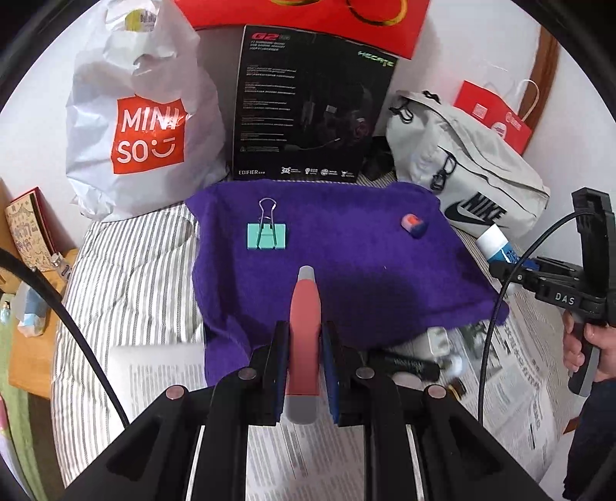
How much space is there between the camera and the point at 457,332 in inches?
9.20

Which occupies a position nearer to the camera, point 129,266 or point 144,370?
point 144,370

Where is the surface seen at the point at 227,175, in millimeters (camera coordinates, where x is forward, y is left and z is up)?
(332, 117, 142)

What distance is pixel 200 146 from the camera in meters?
0.229

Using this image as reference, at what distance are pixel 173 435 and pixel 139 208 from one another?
0.294 metres

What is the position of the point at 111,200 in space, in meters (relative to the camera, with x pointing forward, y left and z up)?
(0.216, 0.243, 0.084)

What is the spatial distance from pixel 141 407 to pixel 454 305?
13.72 inches

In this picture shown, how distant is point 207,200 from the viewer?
9.60 inches

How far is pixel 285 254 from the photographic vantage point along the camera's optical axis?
0.254 m

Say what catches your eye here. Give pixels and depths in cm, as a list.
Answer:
- teal binder clip [266,234]: 25.0 cm
- black headset box [312,111]: 26.9 cm
- purple cloth [346,261]: 26.4 cm
- white Miniso bag [142,127]: 16.3 cm

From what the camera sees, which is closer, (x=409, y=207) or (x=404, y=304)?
(x=404, y=304)

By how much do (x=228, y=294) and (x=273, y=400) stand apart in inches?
5.83

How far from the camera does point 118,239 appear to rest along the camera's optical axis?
232 mm

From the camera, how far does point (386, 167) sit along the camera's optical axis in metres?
0.416

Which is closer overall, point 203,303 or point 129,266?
point 203,303

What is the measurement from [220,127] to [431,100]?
1.041 feet

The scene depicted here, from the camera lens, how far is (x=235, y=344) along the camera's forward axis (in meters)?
0.149

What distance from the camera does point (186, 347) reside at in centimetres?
17.8
